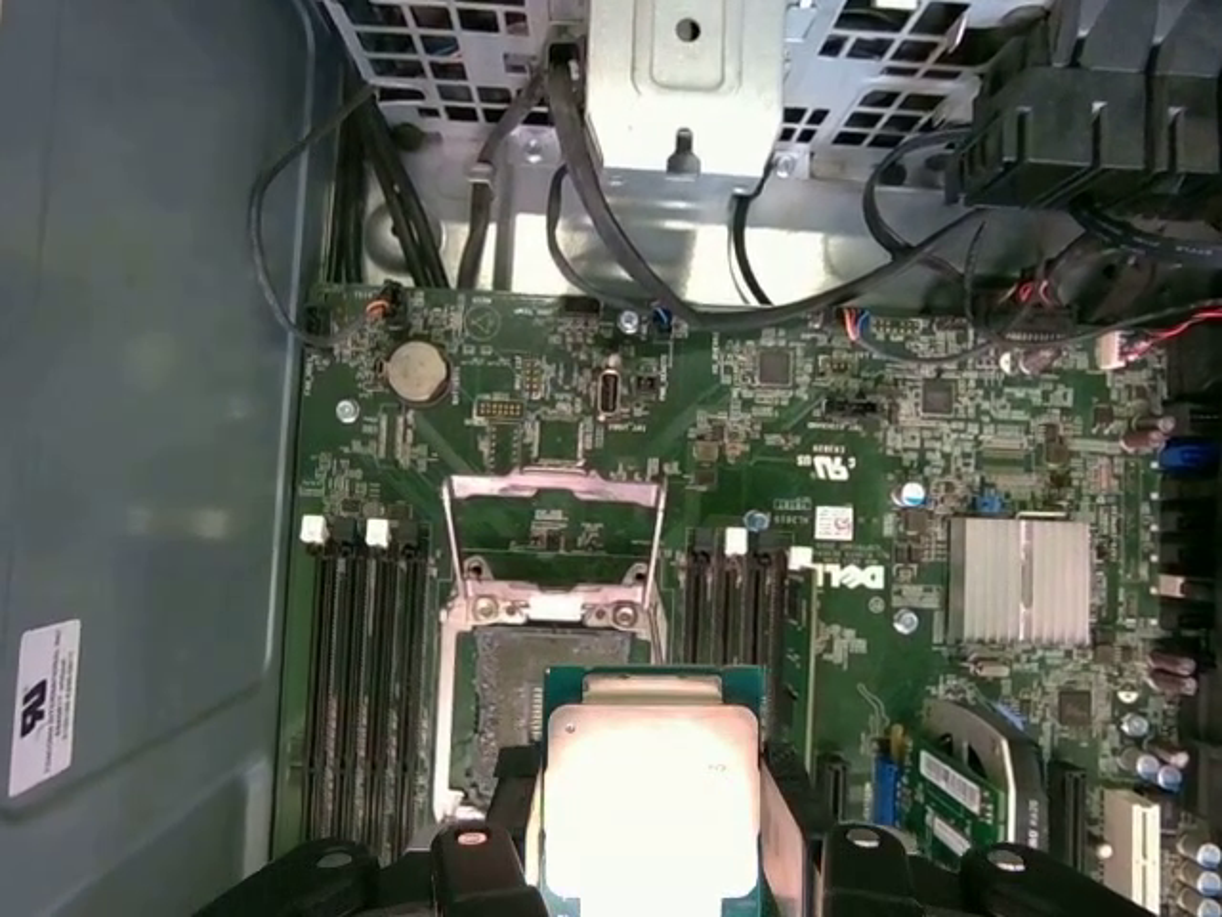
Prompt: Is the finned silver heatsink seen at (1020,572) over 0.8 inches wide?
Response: yes

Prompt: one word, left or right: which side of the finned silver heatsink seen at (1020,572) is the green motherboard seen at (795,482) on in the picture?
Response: left

